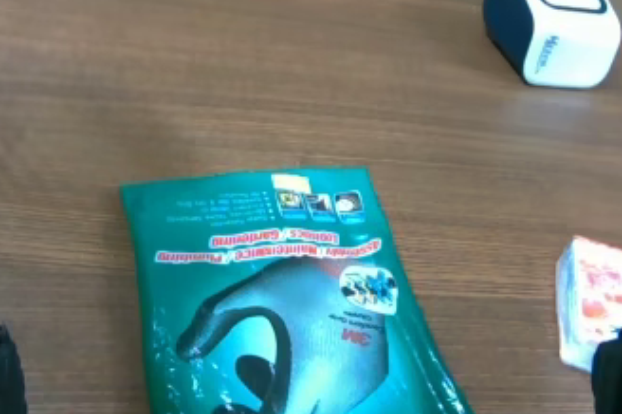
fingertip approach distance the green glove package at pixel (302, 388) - 11 centimetres.
